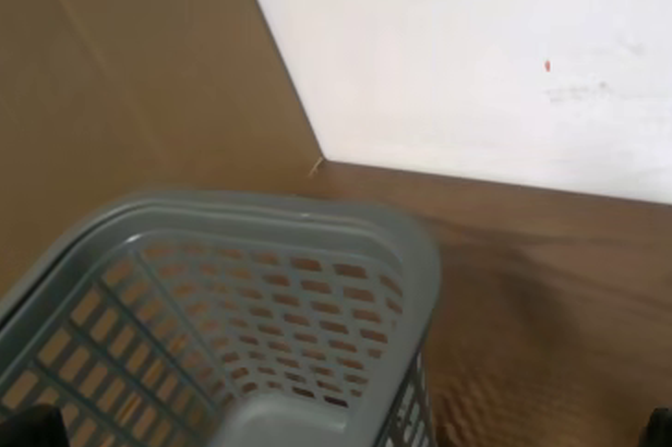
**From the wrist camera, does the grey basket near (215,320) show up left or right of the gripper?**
Left.

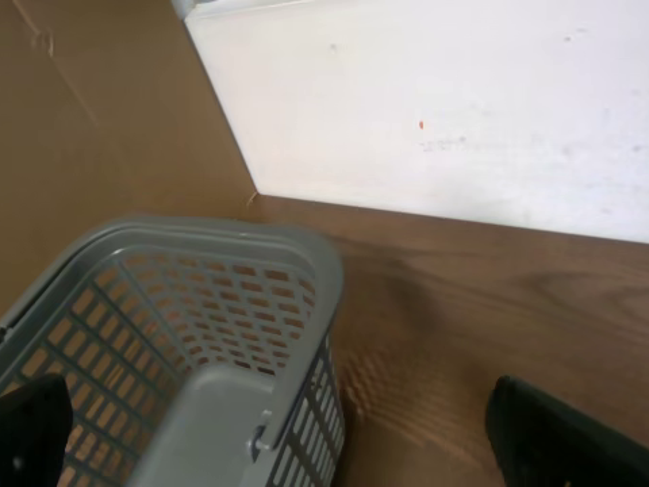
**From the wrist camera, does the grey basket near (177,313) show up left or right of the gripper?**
Left.

